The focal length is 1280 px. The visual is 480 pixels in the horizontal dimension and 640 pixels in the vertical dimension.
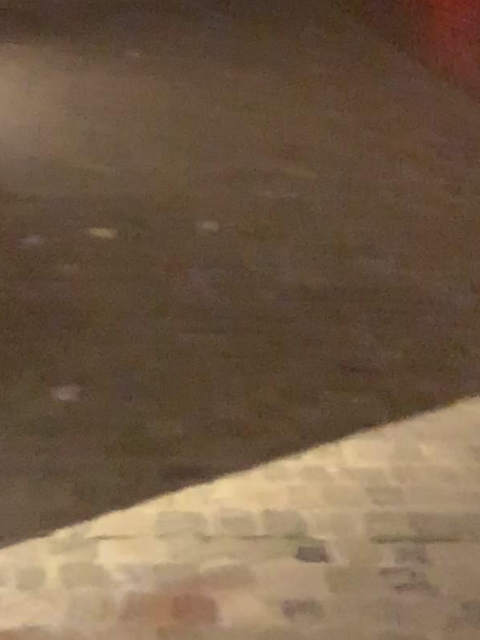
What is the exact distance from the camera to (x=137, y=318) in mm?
3592

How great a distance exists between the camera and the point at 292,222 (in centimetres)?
452

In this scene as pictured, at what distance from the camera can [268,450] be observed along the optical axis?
9.50 ft

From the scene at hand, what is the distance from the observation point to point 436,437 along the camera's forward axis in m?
3.01

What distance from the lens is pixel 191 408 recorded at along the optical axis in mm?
3074

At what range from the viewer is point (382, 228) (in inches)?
178

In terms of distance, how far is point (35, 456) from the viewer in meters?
2.79

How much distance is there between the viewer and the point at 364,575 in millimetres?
2437
